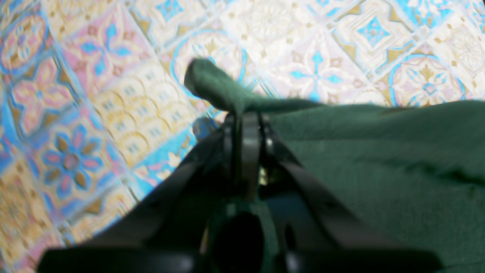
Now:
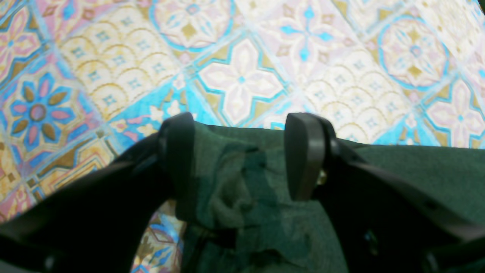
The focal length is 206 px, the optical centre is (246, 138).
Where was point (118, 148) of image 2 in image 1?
[139, 194]
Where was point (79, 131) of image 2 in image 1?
[106, 179]
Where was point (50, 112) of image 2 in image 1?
[83, 161]
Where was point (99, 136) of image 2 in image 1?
[123, 183]
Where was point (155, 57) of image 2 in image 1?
[173, 106]
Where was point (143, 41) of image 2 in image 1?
[164, 93]
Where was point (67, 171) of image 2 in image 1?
[95, 216]
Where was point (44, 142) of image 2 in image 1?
[75, 190]
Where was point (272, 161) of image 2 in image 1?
hidden
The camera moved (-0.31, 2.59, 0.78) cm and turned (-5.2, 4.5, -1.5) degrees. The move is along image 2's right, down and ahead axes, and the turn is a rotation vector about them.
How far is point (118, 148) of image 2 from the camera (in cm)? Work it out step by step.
Match in image 1: (139, 194)
Lens distortion: small
Without the rotation = (139, 194) rotated by (5.2, -4.5, 1.5) degrees = (119, 173)
Disparity in y = 173 - 148 = 25 px
Pixels from centre = 173 - 138 = 35 px
Depth = (focal length * move down - pixels from centre * move ahead) / disparity = (206 * 2.59 - 35 * 0.78) / 25 = (533.54 - 27.3) / 25 = 506.24 / 25 = 20.2 cm
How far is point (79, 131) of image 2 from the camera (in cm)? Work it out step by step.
Match in image 1: (106, 179)
Lens distortion: small
Without the rotation = (106, 179) rotated by (5.2, -4.5, 1.5) degrees = (82, 158)
Disparity in y = 158 - 131 = 27 px
Pixels from centre = 158 - 138 = 20 px
Depth = (focal length * move down - pixels from centre * move ahead) / disparity = (206 * 2.59 - 20 * 0.78) / 27 = (533.54 - 15.6) / 27 = 517.94 / 27 = 19.2 cm
